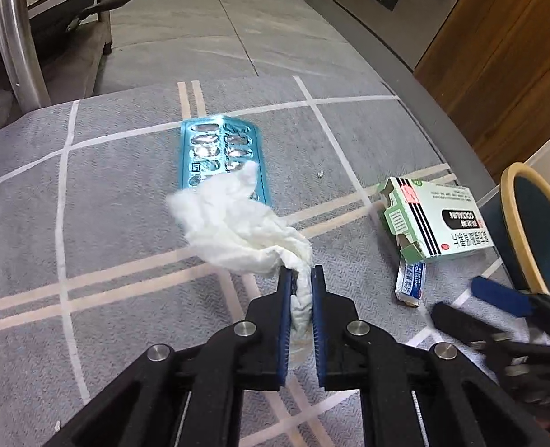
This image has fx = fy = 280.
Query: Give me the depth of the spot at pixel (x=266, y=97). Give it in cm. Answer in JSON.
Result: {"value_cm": 26.3}
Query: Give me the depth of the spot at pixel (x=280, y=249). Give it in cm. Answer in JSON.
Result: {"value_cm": 12.0}
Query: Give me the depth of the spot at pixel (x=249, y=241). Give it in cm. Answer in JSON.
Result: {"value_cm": 12.6}
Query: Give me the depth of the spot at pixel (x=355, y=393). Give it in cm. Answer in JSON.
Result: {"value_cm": 15.2}
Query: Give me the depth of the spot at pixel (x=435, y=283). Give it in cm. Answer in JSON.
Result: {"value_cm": 20.3}
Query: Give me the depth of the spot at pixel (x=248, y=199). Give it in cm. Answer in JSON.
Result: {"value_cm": 13.2}
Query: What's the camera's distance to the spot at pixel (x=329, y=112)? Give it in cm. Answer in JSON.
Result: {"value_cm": 27.3}
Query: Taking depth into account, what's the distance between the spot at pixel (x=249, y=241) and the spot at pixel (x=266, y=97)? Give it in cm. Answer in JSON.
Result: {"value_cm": 19.3}
